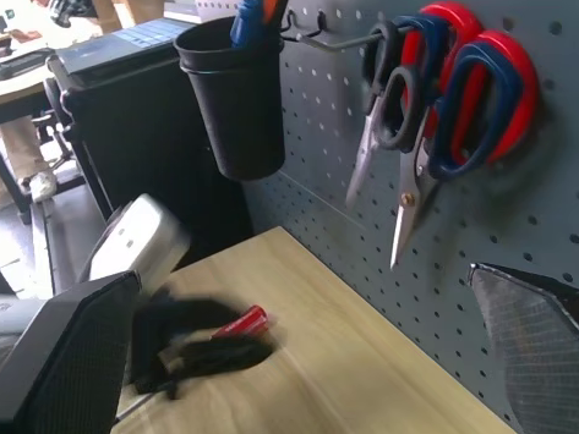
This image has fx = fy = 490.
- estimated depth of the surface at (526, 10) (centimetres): 22.1
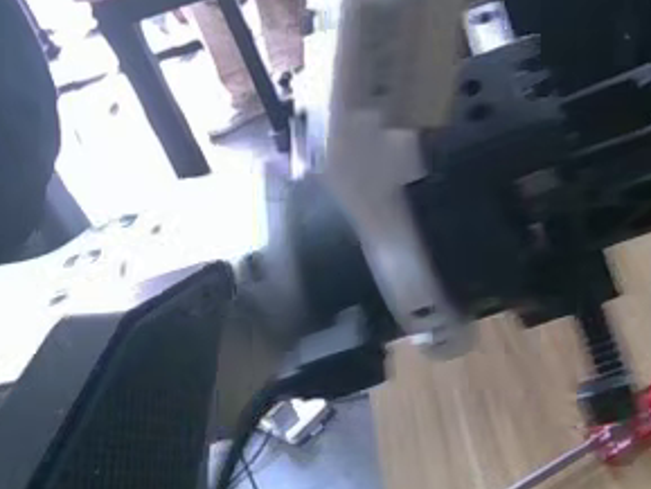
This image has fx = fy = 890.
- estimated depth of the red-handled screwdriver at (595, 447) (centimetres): 44.1
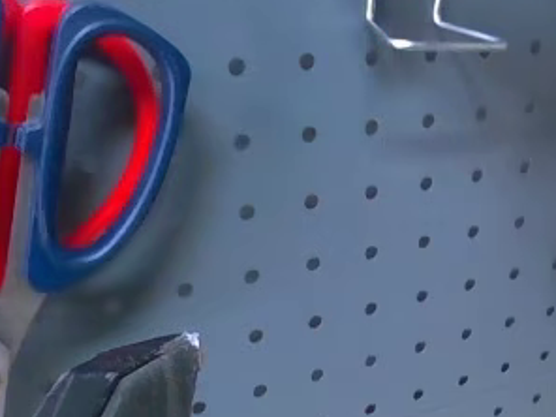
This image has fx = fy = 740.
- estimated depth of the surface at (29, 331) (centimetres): 24.0
